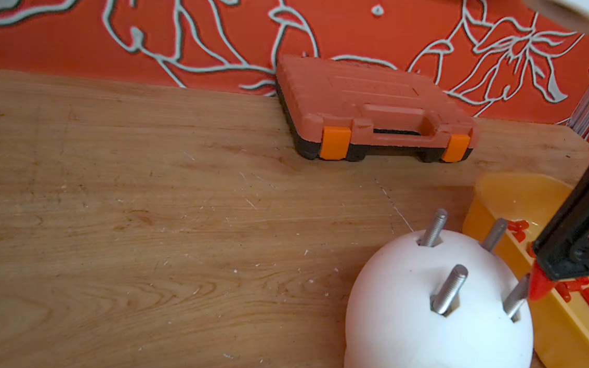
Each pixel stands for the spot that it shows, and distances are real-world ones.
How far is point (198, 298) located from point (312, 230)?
12.0 centimetres

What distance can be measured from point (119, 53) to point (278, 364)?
1.461 feet

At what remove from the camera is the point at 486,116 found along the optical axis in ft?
2.278

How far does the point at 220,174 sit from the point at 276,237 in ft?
0.334

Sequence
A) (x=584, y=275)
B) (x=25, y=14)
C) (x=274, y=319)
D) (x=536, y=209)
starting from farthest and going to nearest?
(x=25, y=14) → (x=536, y=209) → (x=274, y=319) → (x=584, y=275)

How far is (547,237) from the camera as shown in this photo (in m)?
0.142

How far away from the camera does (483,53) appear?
0.611m

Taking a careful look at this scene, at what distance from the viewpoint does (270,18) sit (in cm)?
52.9

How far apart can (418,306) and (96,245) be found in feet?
0.846

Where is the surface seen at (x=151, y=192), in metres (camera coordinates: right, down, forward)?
(-0.129, 0.009, 0.367)

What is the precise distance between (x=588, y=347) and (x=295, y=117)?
0.363 meters

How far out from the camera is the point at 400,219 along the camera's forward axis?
38.1 cm

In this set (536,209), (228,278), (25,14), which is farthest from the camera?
(25,14)

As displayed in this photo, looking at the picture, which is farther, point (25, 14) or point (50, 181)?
point (25, 14)

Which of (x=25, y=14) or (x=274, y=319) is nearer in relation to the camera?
(x=274, y=319)

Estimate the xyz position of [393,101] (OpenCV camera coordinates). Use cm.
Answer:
(14.2, -10.8, 48.3)

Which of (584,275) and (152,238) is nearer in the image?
(584,275)

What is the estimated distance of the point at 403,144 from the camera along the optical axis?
0.445 metres

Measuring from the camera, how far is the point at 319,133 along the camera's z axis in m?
0.418

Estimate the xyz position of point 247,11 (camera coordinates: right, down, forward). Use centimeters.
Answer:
(-5.7, -21.9, 52.0)

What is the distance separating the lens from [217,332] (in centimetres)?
26.1

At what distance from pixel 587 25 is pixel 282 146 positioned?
0.365 metres

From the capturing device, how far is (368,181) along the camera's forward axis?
1.406 feet
